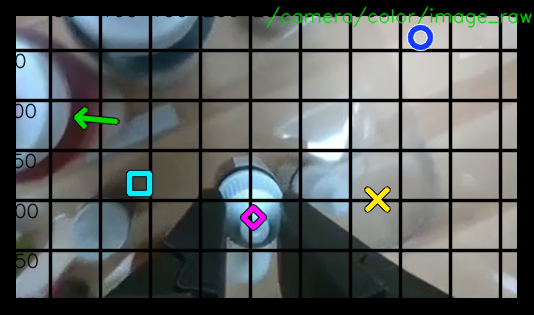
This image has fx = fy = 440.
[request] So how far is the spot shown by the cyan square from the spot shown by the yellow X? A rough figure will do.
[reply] about 10 centimeters
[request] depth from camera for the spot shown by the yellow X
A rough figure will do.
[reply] about 19 centimeters
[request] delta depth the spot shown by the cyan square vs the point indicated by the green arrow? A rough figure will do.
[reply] about 8 centimeters
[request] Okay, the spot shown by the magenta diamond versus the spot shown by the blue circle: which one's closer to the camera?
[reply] the spot shown by the magenta diamond
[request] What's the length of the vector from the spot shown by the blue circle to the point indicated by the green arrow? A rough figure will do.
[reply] about 15 centimeters
